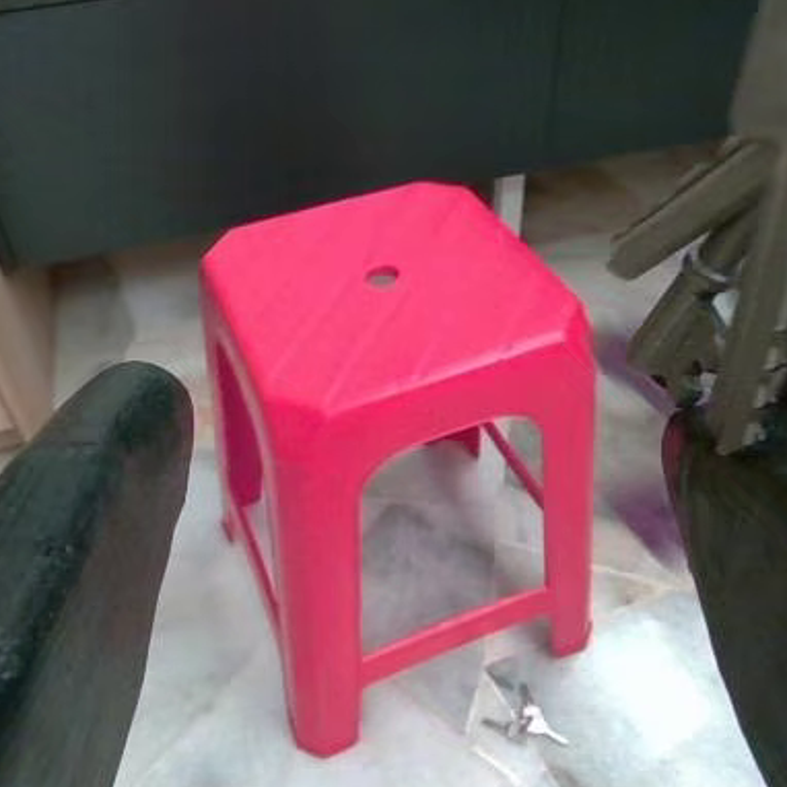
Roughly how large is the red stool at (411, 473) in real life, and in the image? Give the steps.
True size: about 44.5 cm
Edge pixels: (383, 191), (430, 657)
Size in pixels = sqrt((430 - 383)^2 + (657 - 191)^2) = 468 px
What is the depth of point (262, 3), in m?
0.968
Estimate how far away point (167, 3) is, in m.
0.941
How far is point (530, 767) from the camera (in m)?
0.826
